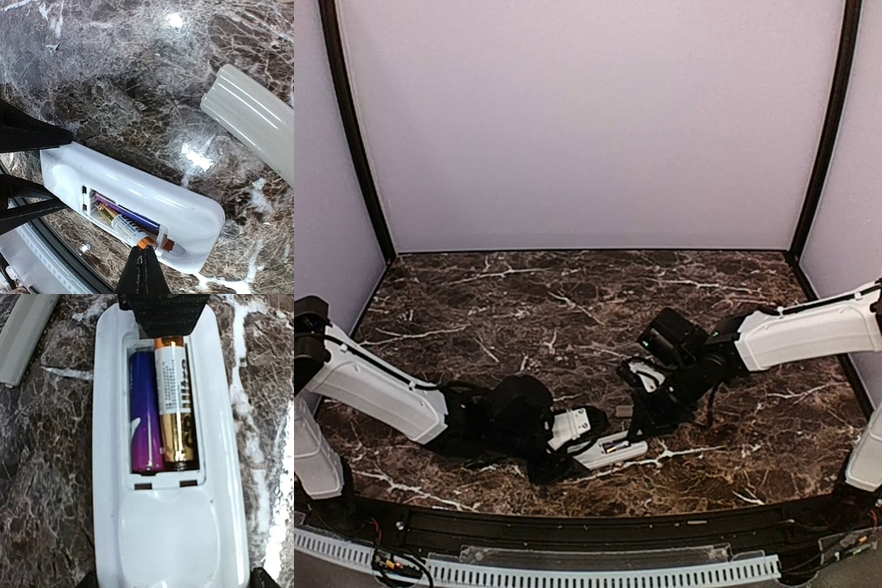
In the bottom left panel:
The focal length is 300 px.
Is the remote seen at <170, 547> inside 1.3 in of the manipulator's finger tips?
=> Yes
